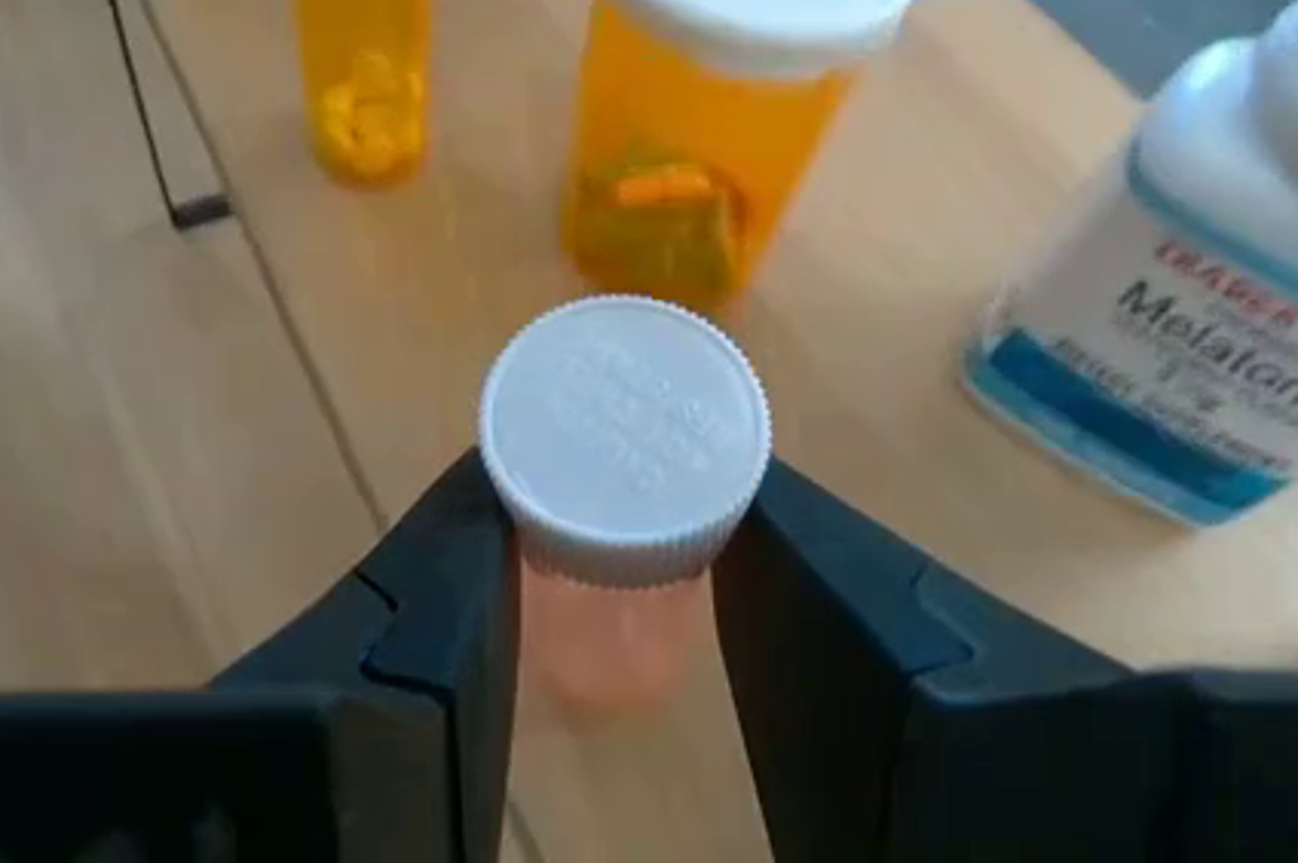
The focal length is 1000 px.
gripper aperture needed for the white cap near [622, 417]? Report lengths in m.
Approx. 0.026 m.
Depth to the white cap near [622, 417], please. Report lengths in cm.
Approx. 8.9 cm.
